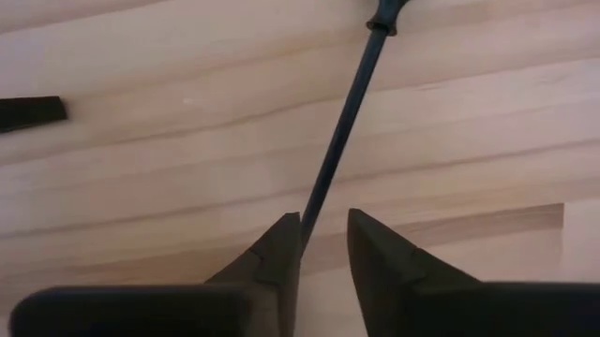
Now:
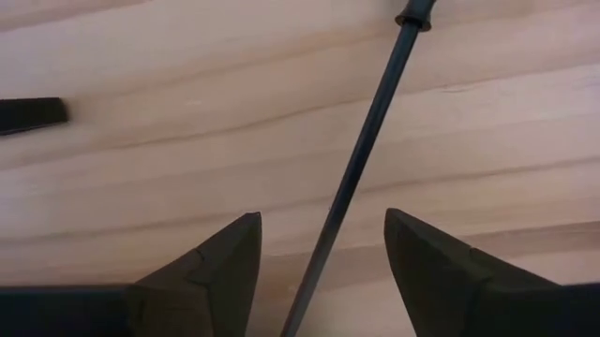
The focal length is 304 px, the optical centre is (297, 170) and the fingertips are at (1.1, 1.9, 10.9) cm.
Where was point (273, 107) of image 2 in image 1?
[260, 104]
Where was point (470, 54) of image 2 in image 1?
[439, 56]
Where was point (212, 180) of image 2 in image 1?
[204, 172]
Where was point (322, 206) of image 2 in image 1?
[303, 196]
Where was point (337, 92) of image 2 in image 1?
[317, 90]
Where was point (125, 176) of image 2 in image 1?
[122, 170]
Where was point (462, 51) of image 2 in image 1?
[432, 53]
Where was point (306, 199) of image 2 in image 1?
[289, 189]
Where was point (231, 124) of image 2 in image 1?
[221, 120]
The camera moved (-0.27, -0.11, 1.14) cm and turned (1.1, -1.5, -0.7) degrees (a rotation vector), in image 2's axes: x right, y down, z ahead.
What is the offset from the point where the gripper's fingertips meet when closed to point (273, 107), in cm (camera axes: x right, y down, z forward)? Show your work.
Match in image 1: (260, 104)
Lens distortion: small
Corrected for the turn = (260, 104) rotated by (-1.1, 1.5, 0.7) degrees = (269, 110)
Shift in x = 269 - 273 = -4 px, too small to triangulate
Estimated depth ≈ 12.5 cm
Right of the camera = (x - centre x) · depth / focal length = (273 - 297) · 12.5 / 304 = -1.0 cm
Down from the camera = (y - centre y) · depth / focal length = (107 - 170) · 12.5 / 304 = -2.6 cm
From the fingertips = (right, down, depth) - fingertips = (-1.0, -2.6, 12.5) - (1.1, 1.9, 10.9) = (-2.1, -4.5, 1.6) cm
If I closed now, would that point be between the fingertips? no
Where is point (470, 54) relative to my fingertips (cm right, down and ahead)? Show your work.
Match in image 1: (439, 56)
Lens distortion: small
Corrected for the turn = (439, 56) rotated by (-1.1, 1.5, 0.7) degrees = (449, 63)
Shift in x = 449 - 470 = -21 px
Pixels from centre = 449 - 297 = 152 px
Depth = (focal length · move right - pixels from centre · move ahead) / shift = (304 · (-0.27) - 152 · 1.14) / (-21) = (-82.08 - 173.28) / (-21) = -255.36 / (-21) = 12.2 cm
Right of the camera = (x - centre x) · depth / focal length = (470 - 297) · 12.2 / 304 = 6.9 cm
Down from the camera = (y - centre y) · depth / focal length = (54 - 170) · 12.2 / 304 = -4.7 cm
From the fingertips = (right, down, depth) - fingertips = (6.9, -4.7, 12.2) - (1.1, 1.9, 10.9) = (5.8, -6.6, 1.3) cm
If I closed now, would that point be between the fingertips? no
